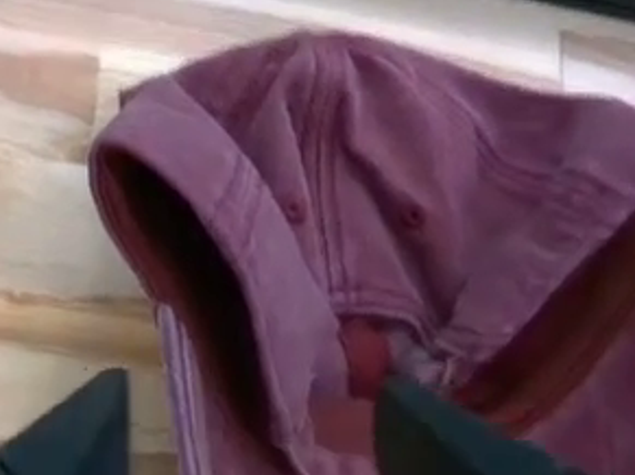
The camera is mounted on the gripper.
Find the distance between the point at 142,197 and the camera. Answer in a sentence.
The distance between the lens and the point at 142,197 is 15.5 cm.
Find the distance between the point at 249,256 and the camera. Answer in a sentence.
The distance between the lens and the point at 249,256 is 16.0 cm.
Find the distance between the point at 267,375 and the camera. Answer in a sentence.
The distance between the lens and the point at 267,375 is 16.7 cm.
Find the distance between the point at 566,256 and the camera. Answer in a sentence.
The distance between the lens and the point at 566,256 is 21.9 cm.
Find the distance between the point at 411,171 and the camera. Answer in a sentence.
The distance between the lens and the point at 411,171 is 24.1 cm.
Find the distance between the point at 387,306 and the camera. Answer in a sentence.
The distance between the lens and the point at 387,306 is 23.5 cm.
